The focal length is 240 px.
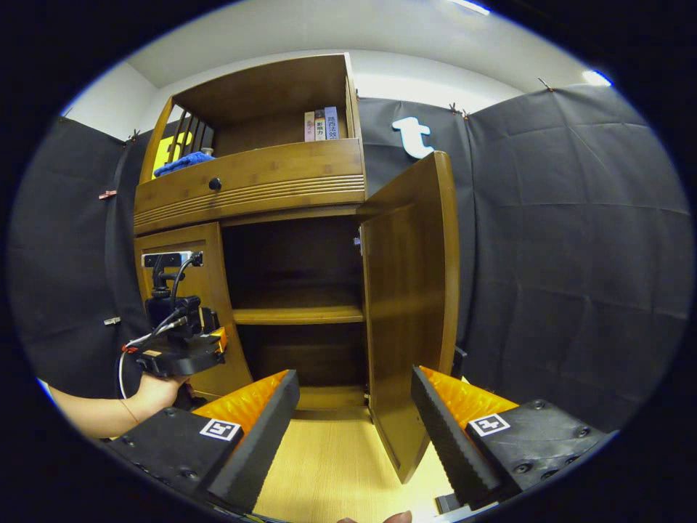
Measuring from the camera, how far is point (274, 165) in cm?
39.9

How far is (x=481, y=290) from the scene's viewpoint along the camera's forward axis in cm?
100.6

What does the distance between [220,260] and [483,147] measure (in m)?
1.251

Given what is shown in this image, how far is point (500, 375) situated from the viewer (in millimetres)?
816

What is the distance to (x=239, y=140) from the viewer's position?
0.735 meters

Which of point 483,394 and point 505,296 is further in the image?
point 505,296

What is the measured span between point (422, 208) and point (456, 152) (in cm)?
113.8

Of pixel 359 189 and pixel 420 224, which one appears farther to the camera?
pixel 359 189

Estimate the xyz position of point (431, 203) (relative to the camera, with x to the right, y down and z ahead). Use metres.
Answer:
(0.055, -0.044, 0.143)

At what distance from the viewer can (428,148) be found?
95.6 cm

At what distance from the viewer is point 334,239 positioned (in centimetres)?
82.1

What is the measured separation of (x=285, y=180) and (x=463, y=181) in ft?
3.158

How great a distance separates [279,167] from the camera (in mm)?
399

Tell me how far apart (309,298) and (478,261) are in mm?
872

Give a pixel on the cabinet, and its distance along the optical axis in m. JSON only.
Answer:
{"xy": [251, 189], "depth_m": 0.400}

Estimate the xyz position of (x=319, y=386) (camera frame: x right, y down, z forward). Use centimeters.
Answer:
(-8.6, 42.1, 59.3)

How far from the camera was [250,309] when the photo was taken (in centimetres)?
51.1

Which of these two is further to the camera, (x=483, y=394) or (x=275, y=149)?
(x=275, y=149)
